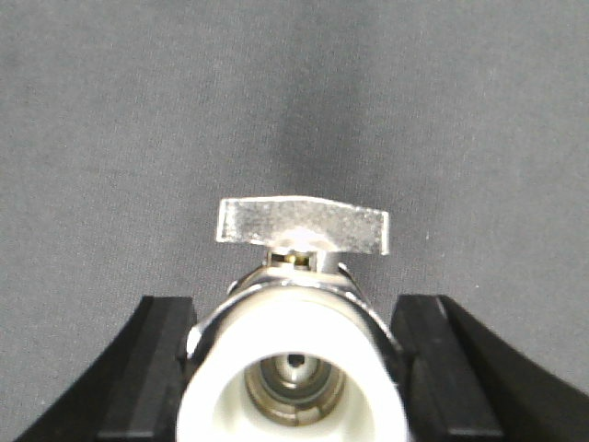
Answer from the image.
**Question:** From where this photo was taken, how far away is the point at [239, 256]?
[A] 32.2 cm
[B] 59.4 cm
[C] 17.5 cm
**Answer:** [A] 32.2 cm

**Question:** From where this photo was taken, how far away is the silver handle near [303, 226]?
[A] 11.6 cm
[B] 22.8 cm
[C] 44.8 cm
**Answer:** [A] 11.6 cm

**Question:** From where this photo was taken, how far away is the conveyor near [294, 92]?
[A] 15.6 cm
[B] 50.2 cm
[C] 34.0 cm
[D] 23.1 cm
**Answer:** [C] 34.0 cm

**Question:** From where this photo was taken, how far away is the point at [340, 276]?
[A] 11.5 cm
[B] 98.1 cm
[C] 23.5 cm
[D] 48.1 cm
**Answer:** [A] 11.5 cm

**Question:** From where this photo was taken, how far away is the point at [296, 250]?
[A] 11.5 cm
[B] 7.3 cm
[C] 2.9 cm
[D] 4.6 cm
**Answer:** [A] 11.5 cm

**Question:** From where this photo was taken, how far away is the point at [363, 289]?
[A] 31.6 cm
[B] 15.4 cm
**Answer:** [A] 31.6 cm

